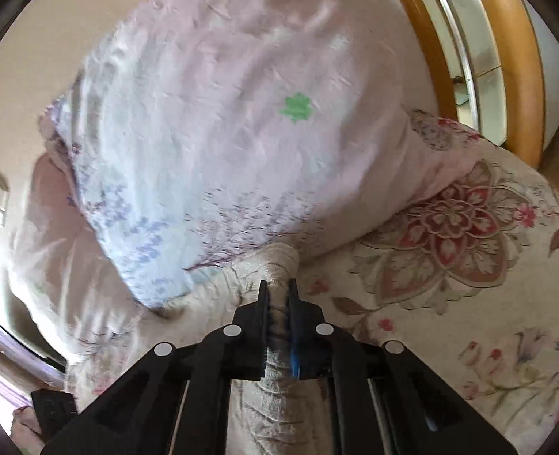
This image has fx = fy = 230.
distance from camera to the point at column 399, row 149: 17cm
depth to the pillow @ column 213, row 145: 16cm
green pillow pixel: no green pillow in view
